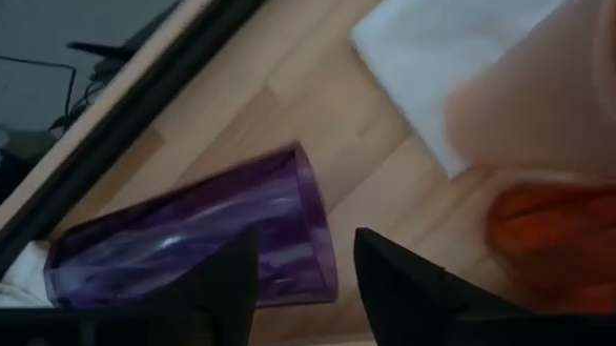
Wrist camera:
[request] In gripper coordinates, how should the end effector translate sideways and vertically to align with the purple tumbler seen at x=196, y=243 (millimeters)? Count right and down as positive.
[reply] [-54, 30]
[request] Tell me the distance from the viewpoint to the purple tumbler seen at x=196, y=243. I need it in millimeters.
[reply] 172
